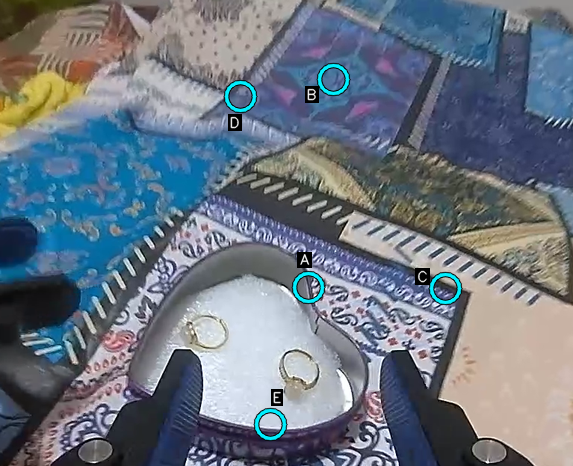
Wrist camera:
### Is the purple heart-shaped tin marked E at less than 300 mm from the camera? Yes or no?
yes

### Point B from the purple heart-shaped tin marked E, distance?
439 mm

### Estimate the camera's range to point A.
219 mm

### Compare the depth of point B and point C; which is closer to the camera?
point C

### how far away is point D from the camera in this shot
499 mm

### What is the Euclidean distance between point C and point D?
335 mm

